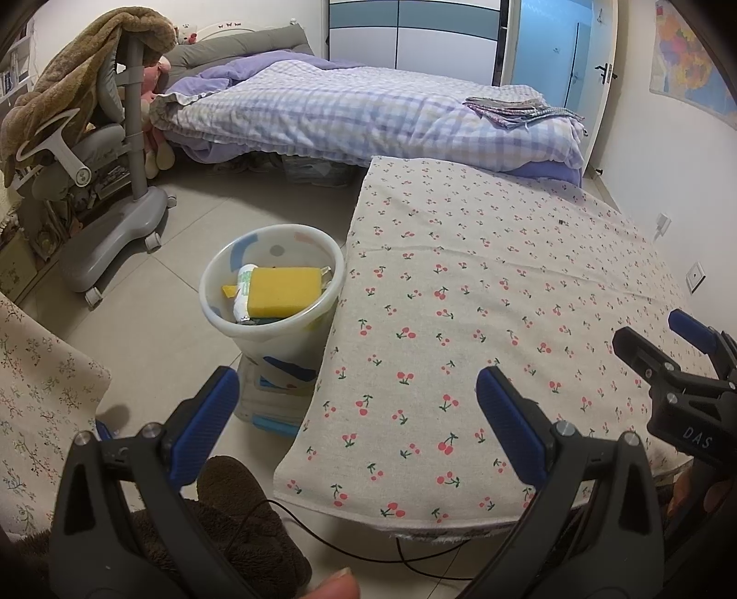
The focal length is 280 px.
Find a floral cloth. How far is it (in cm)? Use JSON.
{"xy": [472, 269], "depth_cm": 31.7}
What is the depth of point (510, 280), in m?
0.307
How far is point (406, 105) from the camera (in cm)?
58.3
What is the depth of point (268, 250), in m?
0.412
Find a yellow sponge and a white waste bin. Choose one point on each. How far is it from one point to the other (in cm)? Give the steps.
Yellow sponge: at (280, 292), depth ≈ 31.3 cm
White waste bin: at (282, 354), depth ≈ 32.2 cm
Offset across the image ≈ 7.4 cm
Depth offset = 32.2 - 31.3 = 0.9 cm
Distance = √(offset across the image² + depth offset²) = √(7.4² + 0.9²) = 7.5 cm
